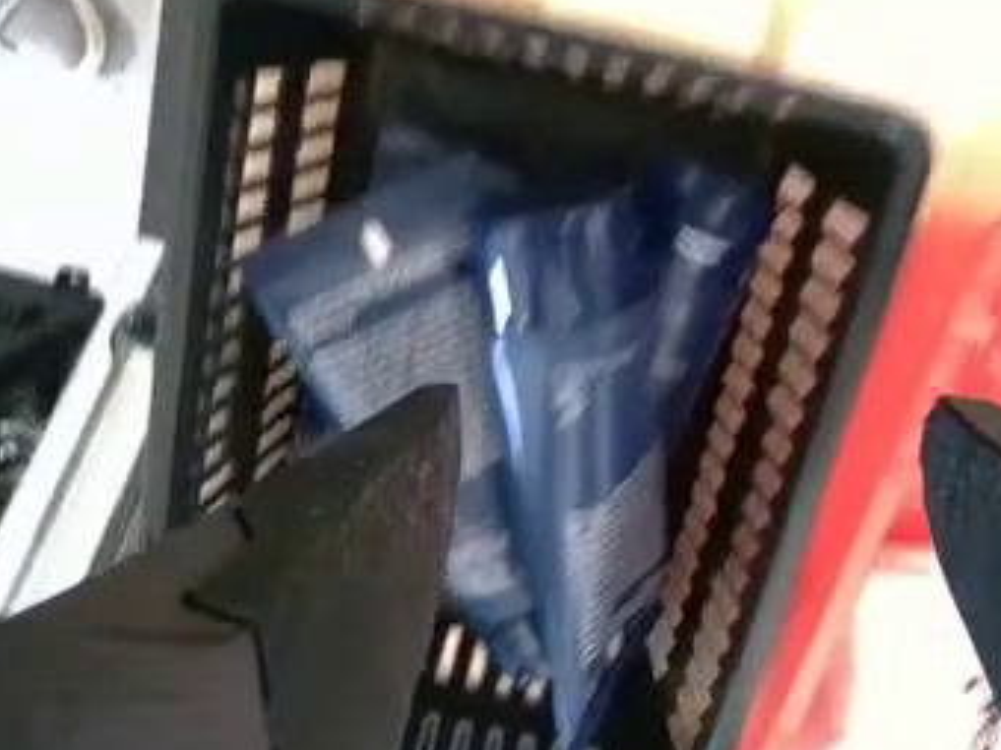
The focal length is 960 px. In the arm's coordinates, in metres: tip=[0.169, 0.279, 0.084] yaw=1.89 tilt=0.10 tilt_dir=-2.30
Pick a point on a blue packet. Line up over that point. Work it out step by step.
Blue packet: pixel (571, 258)
Where the gripper would land: (677, 263)
Error right in the image: about -0.018 m
Error up in the image: about 0.005 m
Image right, in the arm's axes = (cos(yaw), sin(yaw)) = (cos(1.89), sin(1.89)) = (-0.314, 0.949)
Image up, in the arm's axes = (-sin(yaw), cos(yaw)) = (-0.949, -0.314)
Move = error right * image right + error up * image up = -0.018 * (-0.314, 0.949) + 0.005 * (-0.949, -0.314) = (0.001, -0.019) m
Goal = tip + move = (0.169, 0.279) + (0.001, -0.019) = (0.170, 0.260) m
Length of the move = sqrt(0.001^2 + (-0.019)^2) = 0.019 m
Lined up before moving (within 0.02 m)? 0.019 < 0.02, so yes
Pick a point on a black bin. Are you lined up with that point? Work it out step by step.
Black bin: pixel (326, 51)
Where the gripper would land: (677, 263)
Error right in the image: about -0.063 m
Error up in the image: about 0.038 m
Image right, in the arm's axes = (cos(yaw), sin(yaw)) = (cos(1.89), sin(1.89)) = (-0.314, 0.949)
Image up, in the arm's axes = (-sin(yaw), cos(yaw)) = (-0.949, -0.314)
Move = error right * image right + error up * image up = -0.063 * (-0.314, 0.949) + 0.038 * (-0.949, -0.314) = (-0.016, -0.072) m
Goal = tip + move = (0.169, 0.279) + (-0.016, -0.072) = (0.153, 0.207) m
Length of the move = sqrt((-0.016)^2 + (-0.072)^2) = 0.074 m
Lined up (within 0.02 m)? 0.074 >= 0.02, so no
